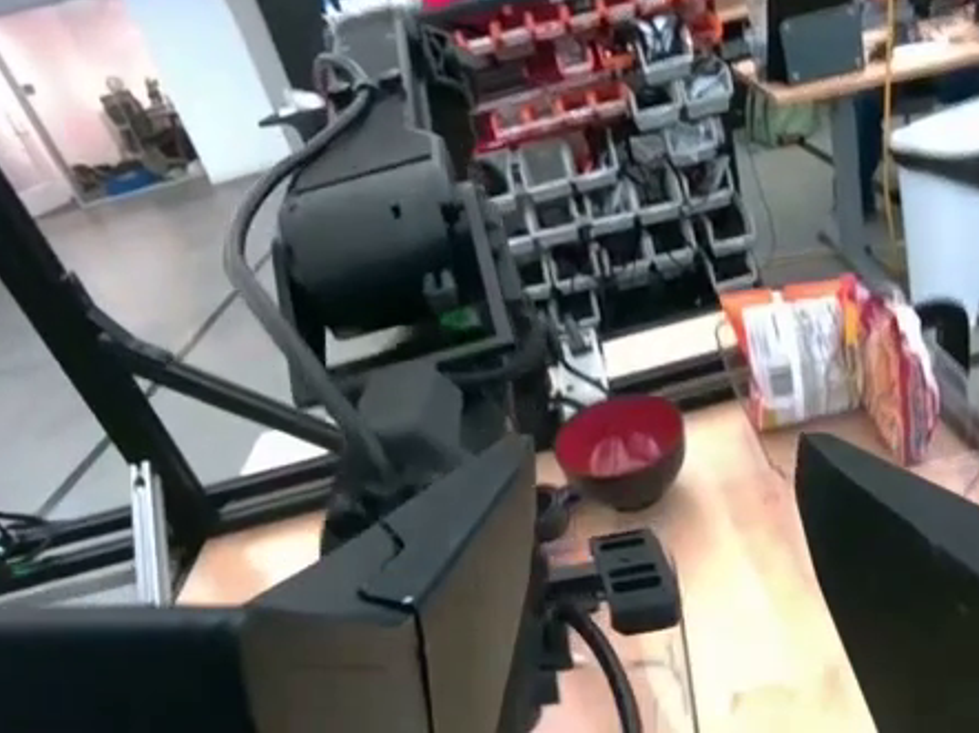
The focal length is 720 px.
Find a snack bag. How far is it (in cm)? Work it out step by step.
Location: (898, 379)
Endpoints: (864, 382), (935, 382)
Apparent size = 935 - 864 = 71 px
True size ≈ 5.6 cm
Depth = focal length · true size / apparent size = 720 · 5.6 / 71 = 56.8 cm
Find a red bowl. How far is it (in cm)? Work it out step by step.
Location: (627, 415)
Endpoints: (554, 453), (683, 453)
Apparent size = 683 - 554 = 129 px
True size ≈ 11.3 cm
Depth = focal length · true size / apparent size = 720 · 11.3 / 129 = 63.1 cm
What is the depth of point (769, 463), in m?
0.63
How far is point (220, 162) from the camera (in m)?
4.95
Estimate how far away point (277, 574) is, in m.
0.66
